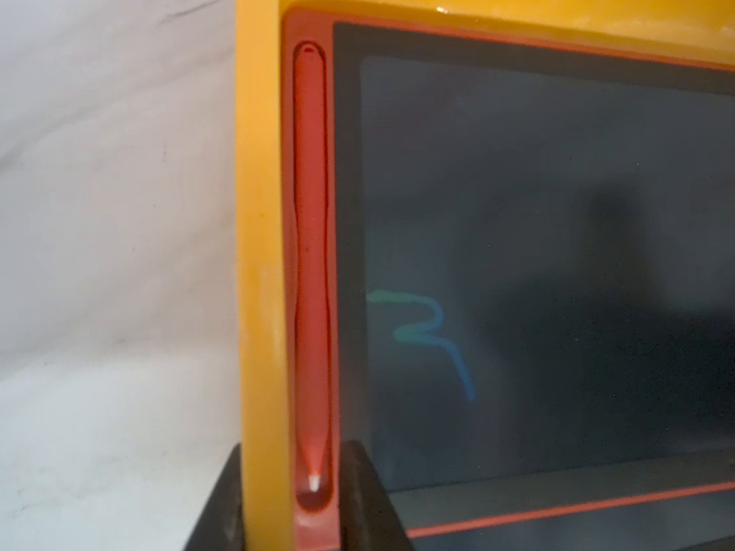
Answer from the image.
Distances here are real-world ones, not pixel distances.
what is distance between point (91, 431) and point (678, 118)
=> roughly 22.4cm
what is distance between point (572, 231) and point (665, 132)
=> roughly 5.6cm
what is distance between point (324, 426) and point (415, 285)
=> roughly 4.6cm
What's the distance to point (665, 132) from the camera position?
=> roughly 17.3cm
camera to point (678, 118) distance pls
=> roughly 17.6cm
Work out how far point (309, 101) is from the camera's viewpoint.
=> roughly 12.1cm
